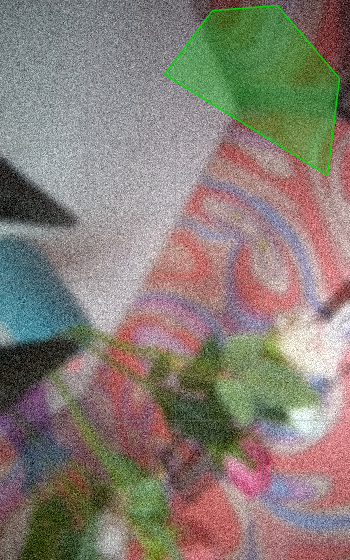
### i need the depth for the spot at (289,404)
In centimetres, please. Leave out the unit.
18.3

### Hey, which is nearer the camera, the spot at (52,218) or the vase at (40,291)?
spot at (52,218)

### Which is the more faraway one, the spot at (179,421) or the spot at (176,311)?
spot at (176,311)

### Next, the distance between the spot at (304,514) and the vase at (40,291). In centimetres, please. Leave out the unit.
71.7

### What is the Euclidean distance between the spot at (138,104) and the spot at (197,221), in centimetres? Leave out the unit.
30.6

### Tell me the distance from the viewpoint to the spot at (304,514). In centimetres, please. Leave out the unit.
45.3

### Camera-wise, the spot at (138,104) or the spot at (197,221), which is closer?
spot at (138,104)

